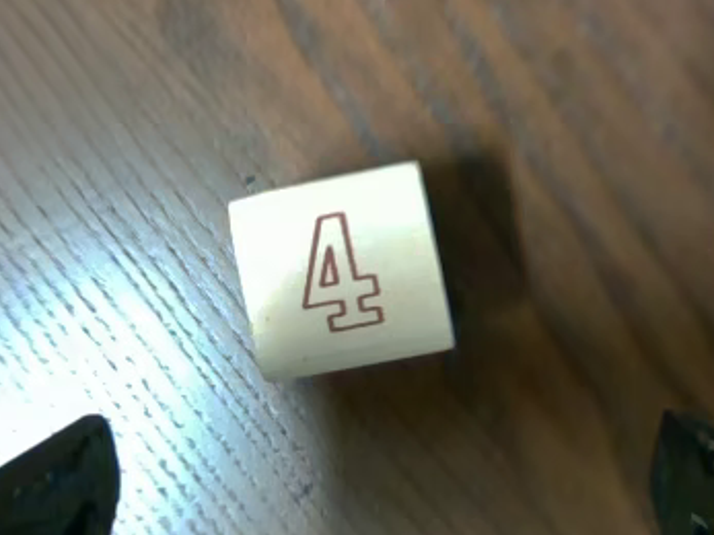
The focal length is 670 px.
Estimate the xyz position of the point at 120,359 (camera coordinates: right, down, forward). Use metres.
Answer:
(-0.048, 0.018, 0.138)

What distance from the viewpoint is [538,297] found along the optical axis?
0.131 metres

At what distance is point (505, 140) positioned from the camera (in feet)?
0.424

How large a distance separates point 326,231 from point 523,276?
48 mm

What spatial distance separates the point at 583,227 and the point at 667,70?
1.36 inches

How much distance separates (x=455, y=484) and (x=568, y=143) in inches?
2.79

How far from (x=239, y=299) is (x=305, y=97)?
42 millimetres

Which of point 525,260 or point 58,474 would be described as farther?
point 525,260

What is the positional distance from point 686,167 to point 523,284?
0.039 m

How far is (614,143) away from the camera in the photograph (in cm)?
12.8

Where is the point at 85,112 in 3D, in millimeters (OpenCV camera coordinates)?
(-55, -32, 136)

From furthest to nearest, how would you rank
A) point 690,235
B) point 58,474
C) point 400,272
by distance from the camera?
point 690,235
point 400,272
point 58,474

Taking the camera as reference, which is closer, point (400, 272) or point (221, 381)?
point (400, 272)

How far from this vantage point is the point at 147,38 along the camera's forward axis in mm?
134

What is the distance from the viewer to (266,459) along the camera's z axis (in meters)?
0.137

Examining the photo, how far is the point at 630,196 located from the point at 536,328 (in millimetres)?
32

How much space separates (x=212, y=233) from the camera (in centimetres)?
13.5

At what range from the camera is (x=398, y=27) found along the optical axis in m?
0.130

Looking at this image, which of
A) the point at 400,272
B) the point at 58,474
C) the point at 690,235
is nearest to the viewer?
the point at 58,474

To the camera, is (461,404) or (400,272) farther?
(461,404)

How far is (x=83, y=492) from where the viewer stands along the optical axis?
0.088m

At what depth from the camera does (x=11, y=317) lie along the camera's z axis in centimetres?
14.0

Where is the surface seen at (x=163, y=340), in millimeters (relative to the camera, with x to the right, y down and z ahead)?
(-39, 15, 137)
